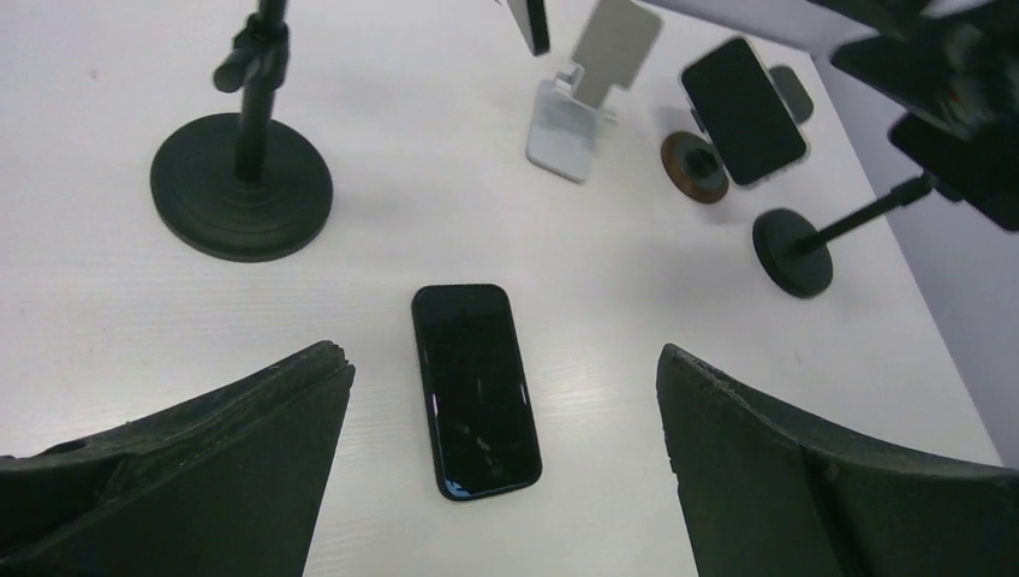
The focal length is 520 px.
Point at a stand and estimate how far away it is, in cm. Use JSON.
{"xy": [242, 183], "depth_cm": 34.5}
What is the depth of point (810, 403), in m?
0.53
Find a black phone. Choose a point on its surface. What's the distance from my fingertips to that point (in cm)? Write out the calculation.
Where the fingertips would meet: at (499, 352), depth ≈ 14.9 cm
Black phone: at (486, 456), depth ≈ 35.5 cm
Forward = object depth - fingertip depth = 35.5 - 14.9 = 20.6 cm
Right of the fingertips ≈ -1.6 cm
Down from the fingertips ≈ 9.4 cm
Straight-line distance = √(forward² + right² + down²) = √(20.6² + (-1.6)² + 9.4²) = 22.7 cm
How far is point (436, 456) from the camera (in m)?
0.34
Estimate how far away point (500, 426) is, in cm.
36.7
